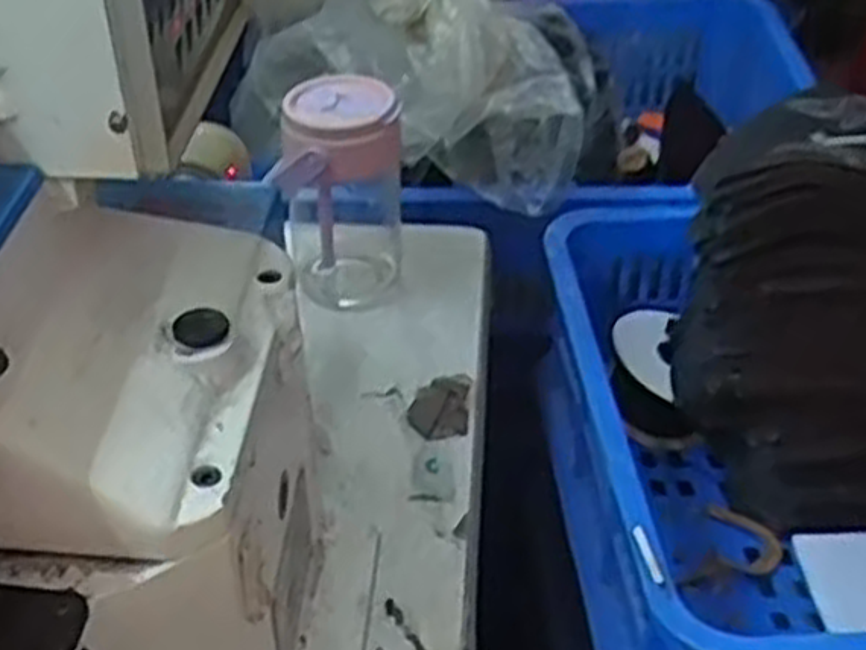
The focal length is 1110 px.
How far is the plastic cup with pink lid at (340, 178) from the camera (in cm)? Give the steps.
Edges: (334, 73), (333, 309)
Real size ≈ 17.1 cm
Apparent size = √((334 − 333)² + (309 − 73)²) = 236 px
Distance from the camera = focal length × real size / apparent size = 1110 × 17.1 / 236 = 80.4 cm
